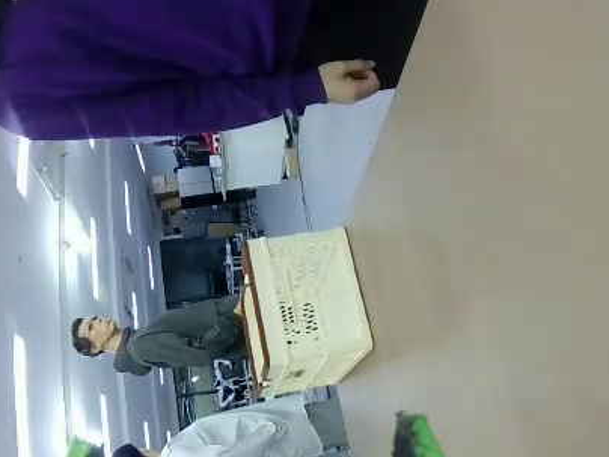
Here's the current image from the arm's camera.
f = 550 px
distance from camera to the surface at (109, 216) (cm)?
The depth is 509cm.
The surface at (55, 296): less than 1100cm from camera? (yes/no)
Yes.
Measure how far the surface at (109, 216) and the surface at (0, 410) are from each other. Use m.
Best guess: 2.49m.
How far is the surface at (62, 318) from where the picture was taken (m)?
4.47m, roughly.
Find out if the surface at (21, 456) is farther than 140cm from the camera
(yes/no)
Yes.
